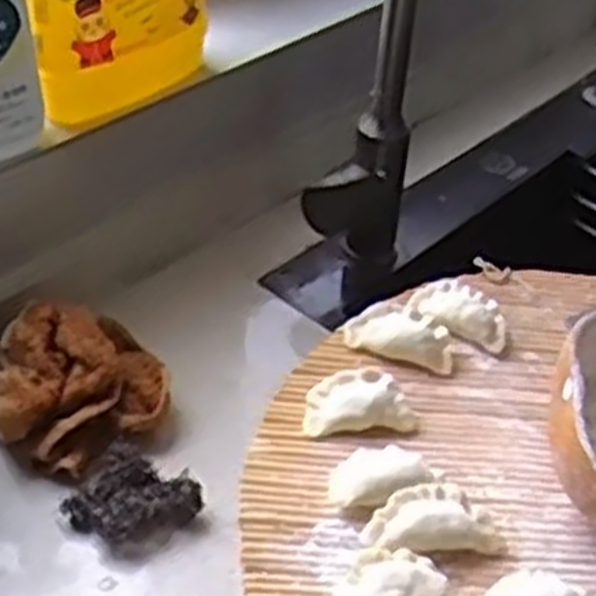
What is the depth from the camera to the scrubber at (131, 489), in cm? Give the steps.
Opposite edges: (84, 478), (186, 527)
Actual size across the line of sight: about 7.0 cm
Size in pixels = sqrt((186 - 84)^2 + (527 - 478)^2) = 113 px
Focal length: about 1060 px
Distance = focal length * actual size / size in pixels = 1060 * 7.0 / 113 = 65.7 cm
